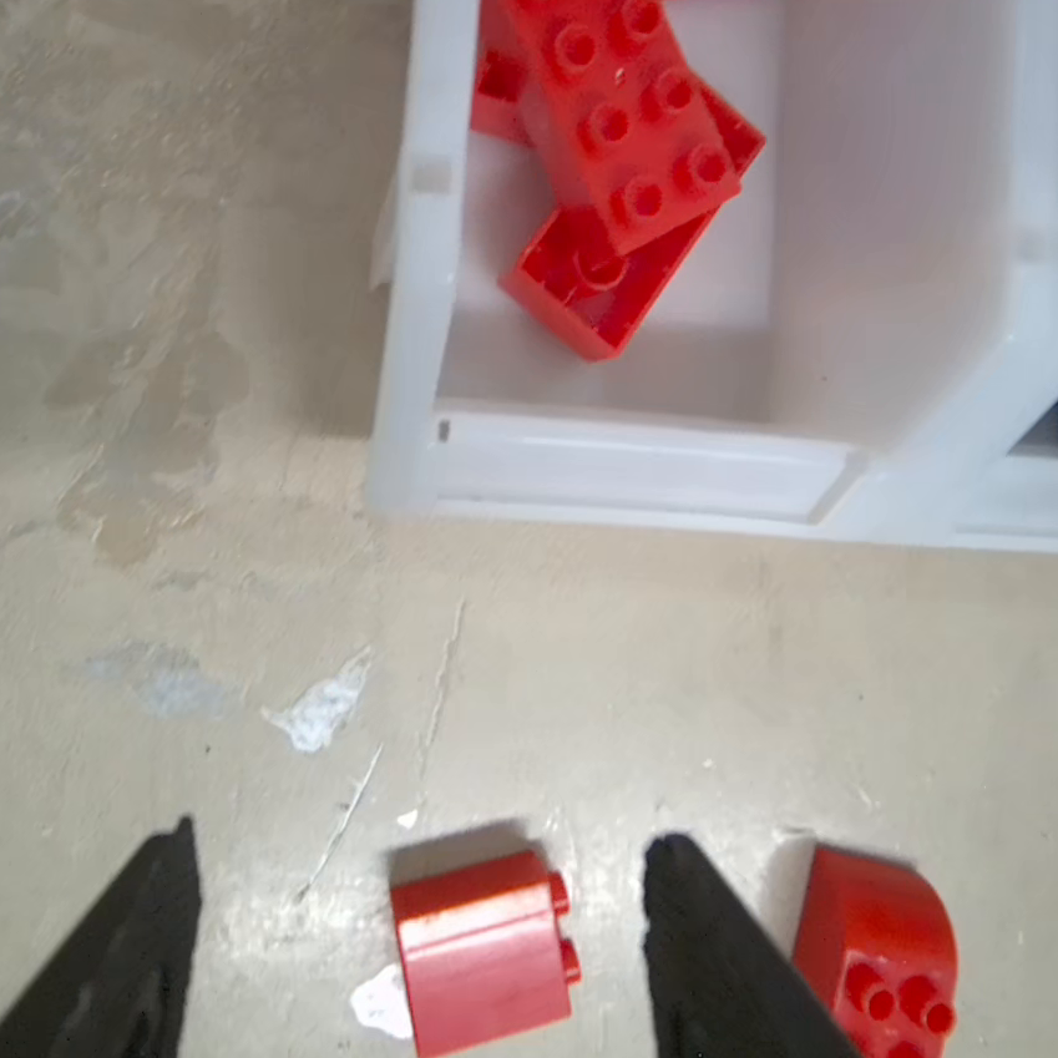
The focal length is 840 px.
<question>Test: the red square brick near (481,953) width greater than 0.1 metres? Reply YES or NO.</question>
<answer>NO</answer>
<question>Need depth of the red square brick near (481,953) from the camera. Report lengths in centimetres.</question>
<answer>20 centimetres</answer>
